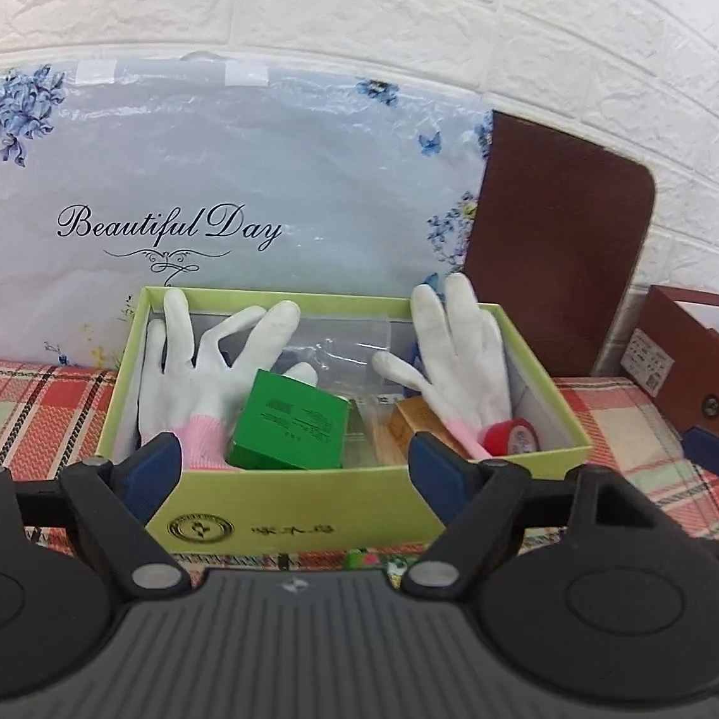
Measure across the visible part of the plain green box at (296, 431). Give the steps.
True span ≈ 6.0 cm
Endpoints: (240, 415), (342, 445)
Span in pixels = sqrt((342 - 240)^2 + (445 - 415)^2) = 106 px
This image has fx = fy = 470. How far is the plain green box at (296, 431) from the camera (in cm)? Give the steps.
Distance from the camera = focal length * true span / span in pixels = 470 * 6.0 / 106 = 26.6 cm
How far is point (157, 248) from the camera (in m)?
0.345
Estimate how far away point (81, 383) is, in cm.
36.6
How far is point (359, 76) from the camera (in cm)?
30.8
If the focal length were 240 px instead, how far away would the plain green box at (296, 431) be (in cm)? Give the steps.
Distance from the camera = focal length * true span / span in pixels = 240 * 6.0 / 106 = 13.6 cm
